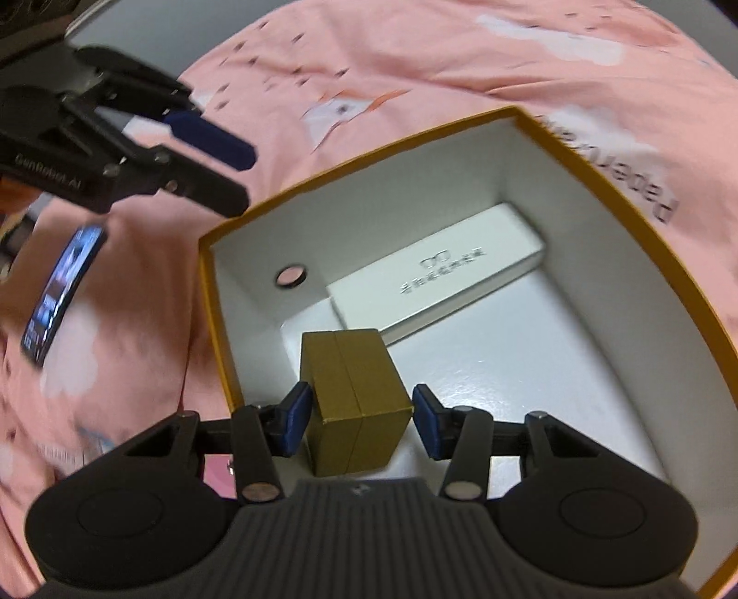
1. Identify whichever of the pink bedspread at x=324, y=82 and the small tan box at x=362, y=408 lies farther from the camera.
The pink bedspread.
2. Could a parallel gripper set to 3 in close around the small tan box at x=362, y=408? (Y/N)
Y.
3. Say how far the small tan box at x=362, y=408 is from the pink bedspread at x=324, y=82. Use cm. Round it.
Approx. 41 cm.
